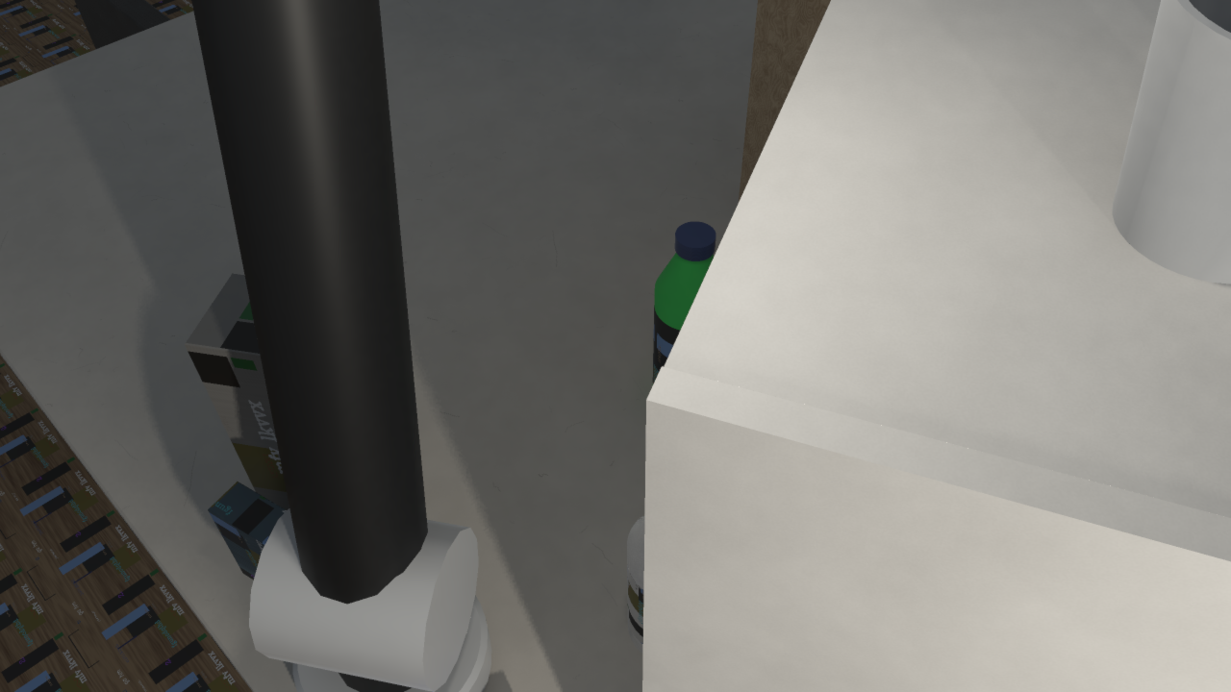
The spot at <1205, 686> — depth? In inches, please.
11 inches
Estimate how far from the lens the spot at <610, 26> is. In inches, please.
51 inches
Camera distance of the spot at <305, 612>? In inches, please.
23 inches
What's the camera's distance to the spot at <748, 172>? In inches, please.
38 inches
Is the spot at <349, 613> farther from the camera than the spot at <748, 136>, or is it the other way around?
The spot at <748, 136>
